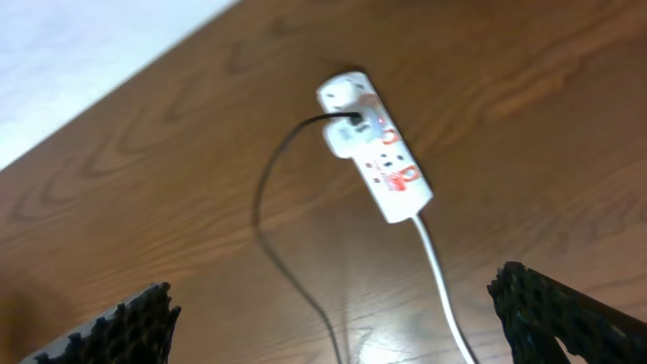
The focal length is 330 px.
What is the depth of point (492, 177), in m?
0.41
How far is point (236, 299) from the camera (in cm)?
50.2
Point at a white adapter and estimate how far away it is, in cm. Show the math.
Pixel: (365, 141)
Opposite edges: (329, 79), (409, 218)
Size in pixels = √((409 − 329)² + (218 − 79)²) = 160 px
Actual size ≈ 21.0 cm
Distance = focal length × actual size ÷ size in pixels = 330 × 21.0 ÷ 160 = 43.3 cm
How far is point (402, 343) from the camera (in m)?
0.43
